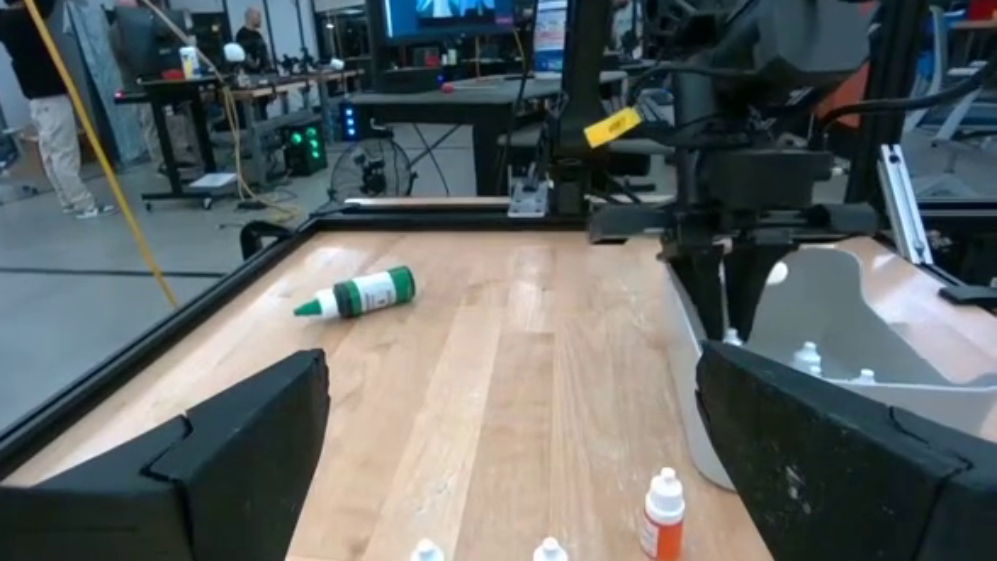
To guard the small orange bottle seen at (663, 514) against a sideways collision with the green bottle seen at (376, 291), on which side of the small orange bottle seen at (663, 514) should a bumper go, right or left?
=> left
If I put my fingers on the right side of the small orange bottle seen at (663, 514), from the camera's view, are they between the small orange bottle seen at (663, 514) and the green bottle seen at (376, 291)?
=> no
